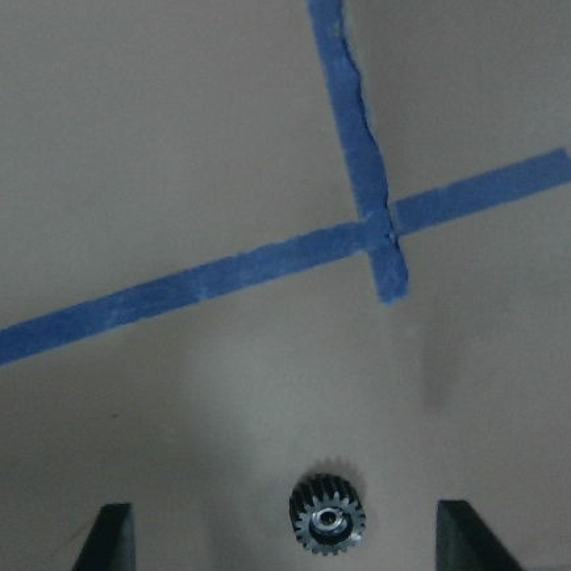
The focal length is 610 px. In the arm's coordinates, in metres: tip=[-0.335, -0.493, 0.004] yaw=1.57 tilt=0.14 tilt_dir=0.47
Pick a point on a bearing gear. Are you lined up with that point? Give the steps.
Bearing gear: at (326, 511)
Spot straight below the gripper: (270, 472)
Offset right in the picture ≈ 0.016 m
Offset up in the picture ≈ -0.011 m
Picture right, in the arm's axes = (cos(yaw), sin(yaw)) = (cos(1.57), sin(1.57)) = (0.001, 1.000)
Picture up, in the arm's axes = (-sin(yaw), cos(yaw)) = (-1.000, 0.001)
Move = offset right · picture right + offset up · picture up = 0.016 · (0.001, 1.000) + (-0.011) · (-1.000, 0.001) = (0.011, 0.016) m
New position = tip + move = (-0.335, -0.493) + (0.011, 0.016) = (-0.324, -0.477) m
Distance to move = √(0.011² + 0.016²) = 0.019 m
Lined up (within 0.02 m)? 0.019 < 0.02, so yes
